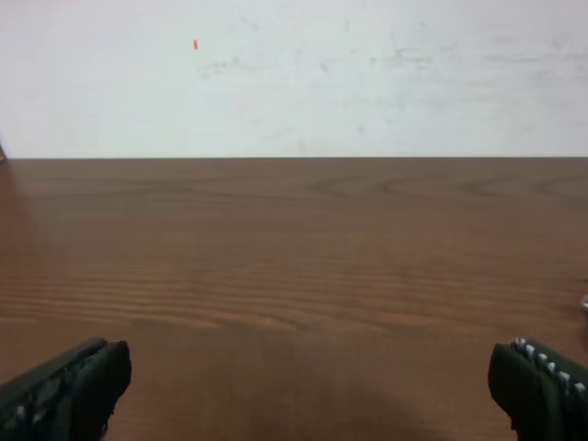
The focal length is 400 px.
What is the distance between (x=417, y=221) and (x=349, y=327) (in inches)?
7.21

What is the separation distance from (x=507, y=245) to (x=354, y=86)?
297 millimetres

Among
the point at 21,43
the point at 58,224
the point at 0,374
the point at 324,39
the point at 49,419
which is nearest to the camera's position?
the point at 49,419

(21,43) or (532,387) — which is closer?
(532,387)

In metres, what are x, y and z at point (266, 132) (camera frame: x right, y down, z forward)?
(-0.041, -0.133, 0.607)

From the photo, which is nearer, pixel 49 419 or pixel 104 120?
pixel 49 419

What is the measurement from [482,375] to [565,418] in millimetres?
233

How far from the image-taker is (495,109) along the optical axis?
55.0cm

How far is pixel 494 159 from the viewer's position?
58.0 centimetres

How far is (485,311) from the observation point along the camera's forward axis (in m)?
0.32

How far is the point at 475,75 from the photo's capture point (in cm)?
53.0

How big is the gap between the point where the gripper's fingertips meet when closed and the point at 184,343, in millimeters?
247

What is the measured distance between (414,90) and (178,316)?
428 mm

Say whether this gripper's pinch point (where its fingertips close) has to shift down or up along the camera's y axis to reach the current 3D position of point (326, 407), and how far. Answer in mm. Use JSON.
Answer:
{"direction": "down", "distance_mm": 90}

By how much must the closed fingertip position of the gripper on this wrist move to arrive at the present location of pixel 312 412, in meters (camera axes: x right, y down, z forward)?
(0.009, 0.092, 0.164)

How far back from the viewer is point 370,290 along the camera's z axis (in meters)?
0.36

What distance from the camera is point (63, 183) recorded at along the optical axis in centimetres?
59.5

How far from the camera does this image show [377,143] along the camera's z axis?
0.59m

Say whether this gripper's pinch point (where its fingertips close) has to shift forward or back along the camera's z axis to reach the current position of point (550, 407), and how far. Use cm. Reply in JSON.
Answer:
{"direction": "back", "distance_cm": 2.2}

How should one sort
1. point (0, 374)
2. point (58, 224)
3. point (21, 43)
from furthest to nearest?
point (21, 43), point (58, 224), point (0, 374)

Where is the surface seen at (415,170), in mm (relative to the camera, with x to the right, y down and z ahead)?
(174, -71, 560)

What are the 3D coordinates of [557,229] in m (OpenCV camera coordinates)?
(0.289, 0.010, 0.419)

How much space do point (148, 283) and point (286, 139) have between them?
0.32 m

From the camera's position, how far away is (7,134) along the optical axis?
66.4 centimetres

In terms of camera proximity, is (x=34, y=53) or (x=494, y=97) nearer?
(x=494, y=97)

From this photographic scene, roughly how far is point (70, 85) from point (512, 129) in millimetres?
659

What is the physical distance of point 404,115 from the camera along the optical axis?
1.864 ft
